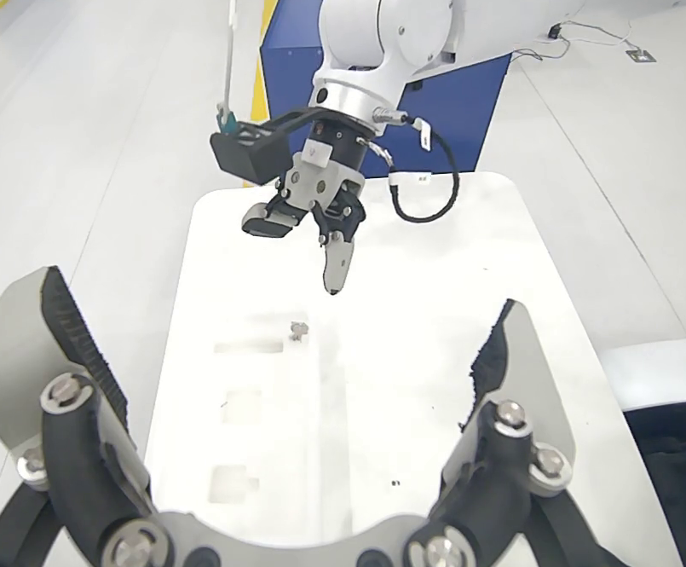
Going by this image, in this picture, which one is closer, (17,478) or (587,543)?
(587,543)

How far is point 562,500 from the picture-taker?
8.1cm

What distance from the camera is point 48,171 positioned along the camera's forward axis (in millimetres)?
1719

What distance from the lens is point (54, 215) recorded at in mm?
1560

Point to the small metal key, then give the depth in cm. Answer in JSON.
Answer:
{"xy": [297, 330], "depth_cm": 55.2}

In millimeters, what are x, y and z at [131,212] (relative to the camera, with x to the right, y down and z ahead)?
(-860, -290, 1566)

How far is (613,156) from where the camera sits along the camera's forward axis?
5.980 feet

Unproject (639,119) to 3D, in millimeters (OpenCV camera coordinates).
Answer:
(1367, -754, 1969)

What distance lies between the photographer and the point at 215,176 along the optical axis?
66.62 inches

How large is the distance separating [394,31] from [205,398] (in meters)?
0.443

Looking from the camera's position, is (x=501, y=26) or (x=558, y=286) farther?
(x=558, y=286)

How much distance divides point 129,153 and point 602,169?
6.798ft

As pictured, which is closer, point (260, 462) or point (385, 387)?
point (260, 462)

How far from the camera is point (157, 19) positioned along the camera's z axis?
102.08 inches

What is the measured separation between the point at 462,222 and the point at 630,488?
434 millimetres

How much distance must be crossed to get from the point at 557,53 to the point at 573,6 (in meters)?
2.376

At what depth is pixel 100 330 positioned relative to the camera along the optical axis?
126.7 cm

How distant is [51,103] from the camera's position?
2050 mm
